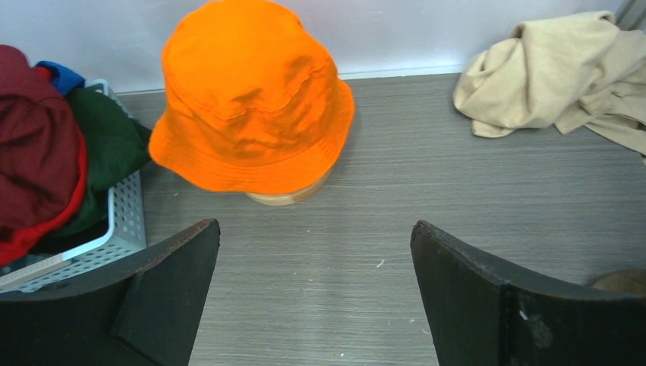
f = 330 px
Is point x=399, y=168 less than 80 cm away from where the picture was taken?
Yes.
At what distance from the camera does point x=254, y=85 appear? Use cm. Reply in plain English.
Roughly 28.4 cm.
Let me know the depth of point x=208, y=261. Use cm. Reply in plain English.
13.5 cm from the camera.
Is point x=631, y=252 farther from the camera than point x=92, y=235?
No.
